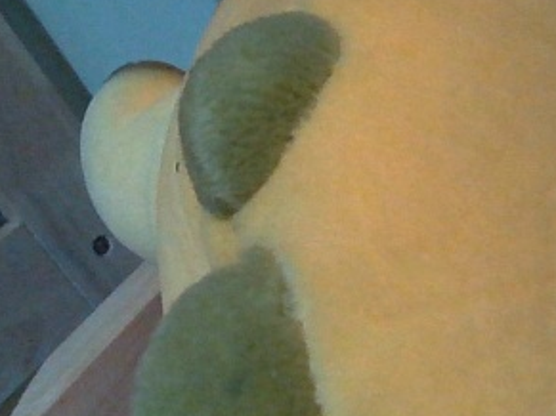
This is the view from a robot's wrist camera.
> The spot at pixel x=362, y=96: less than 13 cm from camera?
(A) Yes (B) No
A
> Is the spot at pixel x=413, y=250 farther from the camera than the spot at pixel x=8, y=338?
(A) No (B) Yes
A
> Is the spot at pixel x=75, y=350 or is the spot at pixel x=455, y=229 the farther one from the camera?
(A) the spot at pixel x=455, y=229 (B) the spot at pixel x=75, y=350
B
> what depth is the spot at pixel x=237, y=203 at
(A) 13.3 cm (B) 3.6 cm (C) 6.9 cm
C
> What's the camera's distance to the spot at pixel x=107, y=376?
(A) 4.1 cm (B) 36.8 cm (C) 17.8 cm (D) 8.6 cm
C
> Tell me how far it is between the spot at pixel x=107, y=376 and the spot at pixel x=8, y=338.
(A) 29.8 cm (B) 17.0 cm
A
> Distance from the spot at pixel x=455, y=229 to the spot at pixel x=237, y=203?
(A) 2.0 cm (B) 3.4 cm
A
